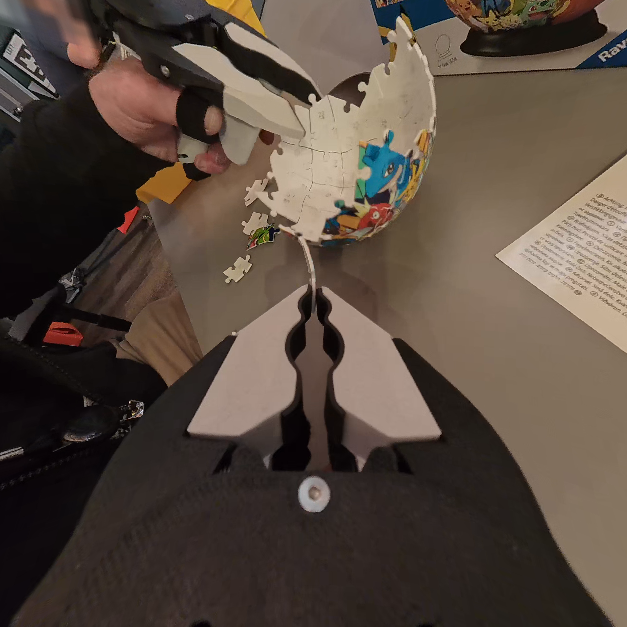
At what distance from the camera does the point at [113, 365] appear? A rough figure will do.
About 0.29 metres from the camera.
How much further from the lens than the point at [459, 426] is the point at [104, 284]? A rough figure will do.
2.37 metres, approximately.
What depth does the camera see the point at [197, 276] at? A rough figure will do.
Close to 0.33 metres.
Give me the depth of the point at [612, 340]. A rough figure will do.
The depth is 0.12 metres.
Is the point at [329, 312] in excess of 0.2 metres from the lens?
no
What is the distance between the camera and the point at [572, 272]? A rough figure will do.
Roughly 0.14 metres from the viewpoint.
